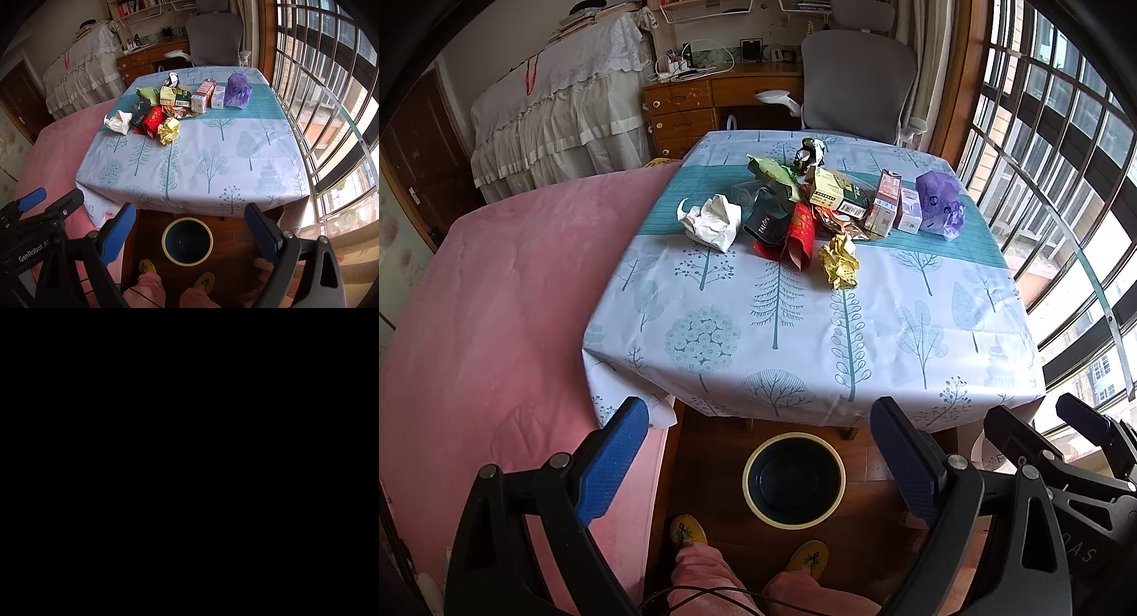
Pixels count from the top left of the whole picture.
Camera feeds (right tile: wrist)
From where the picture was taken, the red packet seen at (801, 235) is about 35.2cm away.
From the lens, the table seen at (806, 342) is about 32.5cm away.
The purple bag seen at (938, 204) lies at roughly 41.0cm from the camera.
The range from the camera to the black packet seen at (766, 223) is 40.2cm.
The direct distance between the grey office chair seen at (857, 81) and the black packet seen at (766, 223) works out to 100.0cm.
